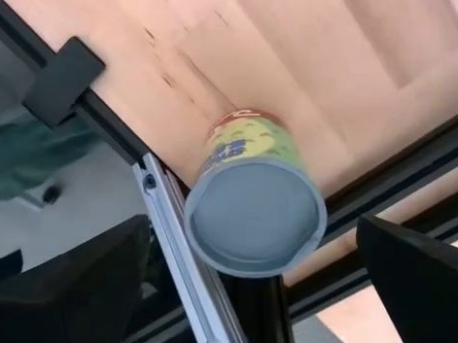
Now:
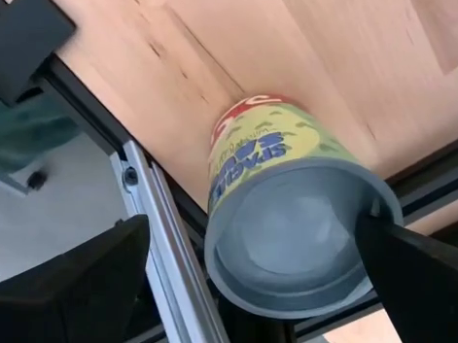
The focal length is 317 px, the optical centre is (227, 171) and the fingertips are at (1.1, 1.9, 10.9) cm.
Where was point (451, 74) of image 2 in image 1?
[403, 89]
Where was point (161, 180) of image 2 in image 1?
[174, 183]
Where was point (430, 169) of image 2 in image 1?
[395, 165]
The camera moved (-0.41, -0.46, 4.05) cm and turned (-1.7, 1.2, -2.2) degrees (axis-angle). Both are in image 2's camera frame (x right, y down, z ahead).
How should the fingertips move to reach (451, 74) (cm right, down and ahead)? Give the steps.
In image 1: (403, 89)
Lens distortion: small
Corrected for the turn = (403, 89) rotated by (1.7, -1.2, 2.2) degrees = (399, 87)
Disparity in x = 399 - 451 = -52 px
Pixels from centre = 399 - 227 = 172 px
Depth = (focal length * move right - pixels from centre * move ahead) / disparity = (317 * (-0.41) - 172 * 4.05) / (-52) = (-129.97 - 696.6) / (-52) = -826.57 / (-52) = 15.9 cm
Right of the camera: about 11.4 cm
Down from the camera: about -5.0 cm
Offset = (right, down, depth) - fingertips = (11.4, -5.0, 15.9) - (1.1, 1.9, 10.9) = (10.3, -6.9, 5.0) cm
Between the fingers? no
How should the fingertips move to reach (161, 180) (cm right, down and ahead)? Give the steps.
In image 1: (174, 183)
Lens distortion: small
Corrected for the turn = (174, 183) rotated by (1.7, -1.2, 2.2) degrees = (167, 171)
Disparity in y = 171 - 180 = -9 px, too small to triangulate
Depth: about 18.3 cm
Right of the camera = (x - centre x) * depth / focal length = (161 - 227) * 18.3 / 317 = -3.8 cm
Down from the camera = (y - centre y) * depth / focal length = (180 - 171) * 18.3 / 317 = 0.5 cm
Offset = (right, down, depth) - fingertips = (-3.8, 0.5, 18.3) - (1.1, 1.9, 10.9) = (-4.9, -1.4, 7.4) cm
Between the fingers? no
